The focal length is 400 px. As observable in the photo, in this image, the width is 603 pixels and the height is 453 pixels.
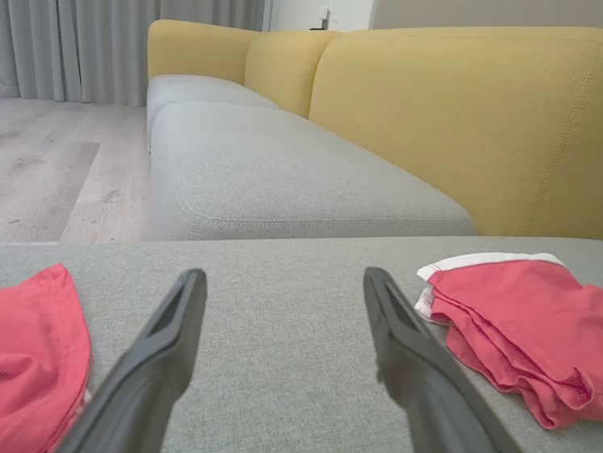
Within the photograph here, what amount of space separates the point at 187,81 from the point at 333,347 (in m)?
2.024

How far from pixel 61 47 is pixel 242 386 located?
11.814ft

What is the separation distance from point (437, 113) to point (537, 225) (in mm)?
344

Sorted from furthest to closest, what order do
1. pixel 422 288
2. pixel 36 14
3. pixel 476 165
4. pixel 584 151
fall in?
pixel 36 14, pixel 476 165, pixel 584 151, pixel 422 288

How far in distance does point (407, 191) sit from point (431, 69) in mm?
387

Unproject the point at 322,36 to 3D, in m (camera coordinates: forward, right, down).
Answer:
(1.652, 0.085, -0.769)

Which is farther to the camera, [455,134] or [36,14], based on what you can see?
[36,14]

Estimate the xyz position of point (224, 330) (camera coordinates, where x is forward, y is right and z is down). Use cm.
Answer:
(26.1, -5.2, 7.0)

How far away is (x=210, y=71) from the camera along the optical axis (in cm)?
263.0

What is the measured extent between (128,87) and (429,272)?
3.518 meters

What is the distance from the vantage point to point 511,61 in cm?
76.4

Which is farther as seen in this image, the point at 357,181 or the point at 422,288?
the point at 357,181

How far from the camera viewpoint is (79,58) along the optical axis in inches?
120.26

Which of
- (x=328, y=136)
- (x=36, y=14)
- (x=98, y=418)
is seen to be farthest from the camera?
(x=36, y=14)

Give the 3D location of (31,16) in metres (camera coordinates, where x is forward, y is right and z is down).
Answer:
(2.826, -1.965, -1.532)

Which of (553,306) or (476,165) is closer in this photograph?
(553,306)

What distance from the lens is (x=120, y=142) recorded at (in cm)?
215.6

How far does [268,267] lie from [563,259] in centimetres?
37.0

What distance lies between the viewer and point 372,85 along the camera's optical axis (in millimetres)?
1198

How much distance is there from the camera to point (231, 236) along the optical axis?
0.569 metres

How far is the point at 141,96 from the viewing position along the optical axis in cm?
332.5

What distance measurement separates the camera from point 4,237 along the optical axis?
41.43 inches

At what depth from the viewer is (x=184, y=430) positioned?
0.188 metres
